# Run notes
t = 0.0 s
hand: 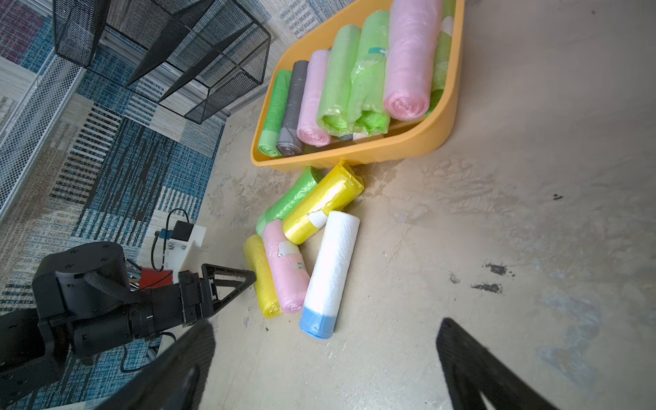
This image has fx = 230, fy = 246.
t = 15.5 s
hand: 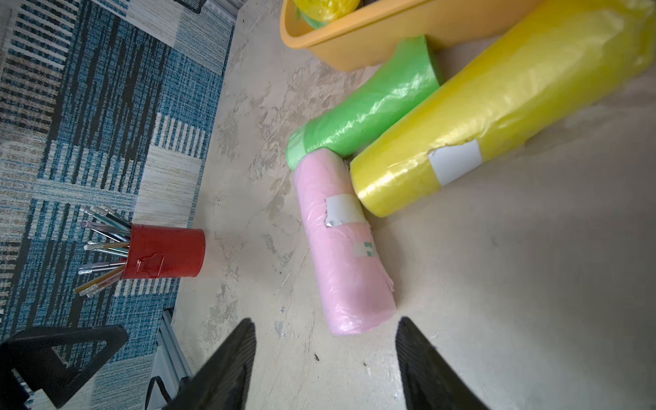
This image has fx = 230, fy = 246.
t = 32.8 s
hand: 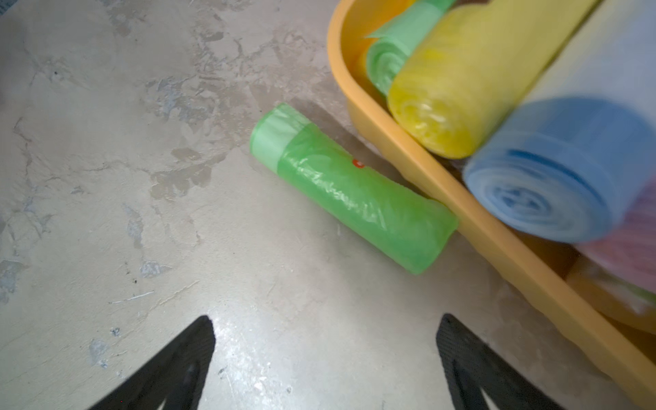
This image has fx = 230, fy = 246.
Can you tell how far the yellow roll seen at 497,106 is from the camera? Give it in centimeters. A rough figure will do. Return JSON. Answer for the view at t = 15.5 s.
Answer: {"value_cm": 11}
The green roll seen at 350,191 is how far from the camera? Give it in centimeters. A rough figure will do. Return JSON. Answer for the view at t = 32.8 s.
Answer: {"value_cm": 16}
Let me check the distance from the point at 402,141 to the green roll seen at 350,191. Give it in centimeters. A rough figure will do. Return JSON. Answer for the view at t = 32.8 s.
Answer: {"value_cm": 5}
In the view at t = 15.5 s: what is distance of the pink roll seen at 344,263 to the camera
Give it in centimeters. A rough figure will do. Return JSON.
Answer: {"value_cm": 16}
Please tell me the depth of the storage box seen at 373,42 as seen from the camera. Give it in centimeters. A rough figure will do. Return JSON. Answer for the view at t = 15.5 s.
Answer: {"value_cm": 17}
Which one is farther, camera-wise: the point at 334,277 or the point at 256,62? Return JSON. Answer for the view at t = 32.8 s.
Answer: {"value": "point at 256,62"}
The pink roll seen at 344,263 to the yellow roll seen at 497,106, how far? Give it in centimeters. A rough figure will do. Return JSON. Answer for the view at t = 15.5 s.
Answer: {"value_cm": 12}
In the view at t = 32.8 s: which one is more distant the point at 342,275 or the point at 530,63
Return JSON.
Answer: {"value": "point at 342,275"}
